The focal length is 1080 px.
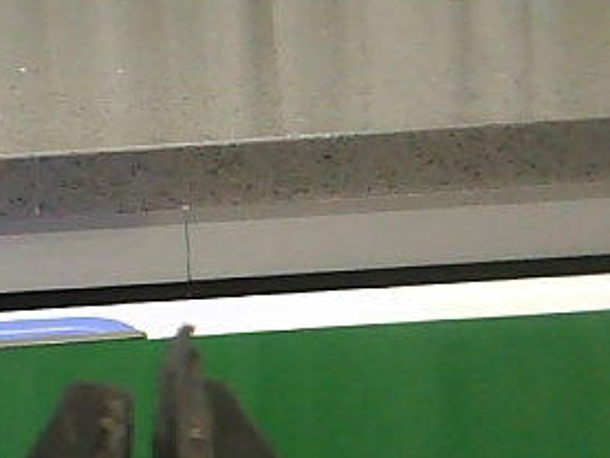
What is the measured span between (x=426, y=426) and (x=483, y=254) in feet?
0.938

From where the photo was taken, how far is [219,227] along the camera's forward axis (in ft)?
2.054

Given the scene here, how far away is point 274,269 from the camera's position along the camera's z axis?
0.642 m

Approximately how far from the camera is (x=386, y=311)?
61.9 centimetres

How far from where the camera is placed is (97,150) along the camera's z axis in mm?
595

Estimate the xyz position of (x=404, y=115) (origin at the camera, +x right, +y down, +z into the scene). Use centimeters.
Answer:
(5.7, -6.6, 64.5)

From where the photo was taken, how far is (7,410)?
1.290 ft

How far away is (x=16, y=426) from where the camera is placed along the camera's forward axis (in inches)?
15.14

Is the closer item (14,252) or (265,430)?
(265,430)

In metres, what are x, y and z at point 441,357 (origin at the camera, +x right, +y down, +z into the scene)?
(0.051, 0.049, 0.425)

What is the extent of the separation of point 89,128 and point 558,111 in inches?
10.67

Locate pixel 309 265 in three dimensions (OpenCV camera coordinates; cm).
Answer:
(0.2, 2.1, 64.3)

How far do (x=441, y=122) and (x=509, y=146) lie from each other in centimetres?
4.0

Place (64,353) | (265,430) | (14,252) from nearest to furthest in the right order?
(265,430) → (64,353) → (14,252)

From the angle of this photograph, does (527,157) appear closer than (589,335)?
No

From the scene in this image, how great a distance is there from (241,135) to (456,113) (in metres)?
0.128

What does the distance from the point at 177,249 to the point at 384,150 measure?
0.131 m

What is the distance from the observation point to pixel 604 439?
374 millimetres

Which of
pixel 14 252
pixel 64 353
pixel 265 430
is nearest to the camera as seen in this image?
pixel 265 430

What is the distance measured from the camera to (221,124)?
639 mm

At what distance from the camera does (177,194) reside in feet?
2.008

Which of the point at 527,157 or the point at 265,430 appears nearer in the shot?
the point at 265,430

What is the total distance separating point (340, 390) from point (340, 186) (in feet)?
0.774
